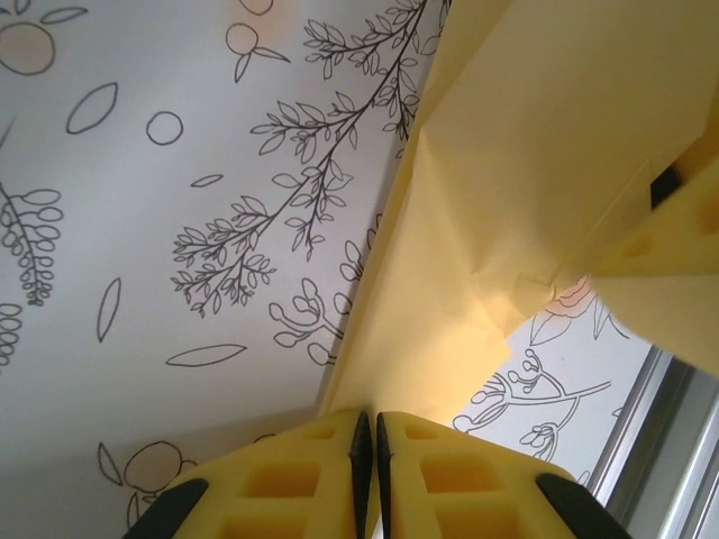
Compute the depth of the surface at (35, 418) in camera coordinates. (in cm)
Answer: 7.1 centimetres
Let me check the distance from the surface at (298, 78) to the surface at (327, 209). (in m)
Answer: 0.027 metres
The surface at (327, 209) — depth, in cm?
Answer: 9.1 centimetres
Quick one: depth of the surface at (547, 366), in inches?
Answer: 4.6 inches
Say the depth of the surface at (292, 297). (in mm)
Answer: 88 millimetres
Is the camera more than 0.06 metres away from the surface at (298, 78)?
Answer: yes
